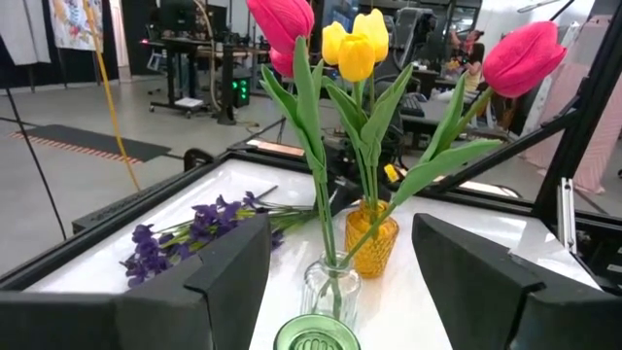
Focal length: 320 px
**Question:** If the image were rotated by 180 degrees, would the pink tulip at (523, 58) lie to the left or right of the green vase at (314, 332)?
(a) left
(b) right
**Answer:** a

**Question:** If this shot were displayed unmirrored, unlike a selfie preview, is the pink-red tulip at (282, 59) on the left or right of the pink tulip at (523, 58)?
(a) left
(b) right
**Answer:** a

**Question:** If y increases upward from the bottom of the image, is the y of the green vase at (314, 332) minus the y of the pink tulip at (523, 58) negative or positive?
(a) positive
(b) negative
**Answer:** b

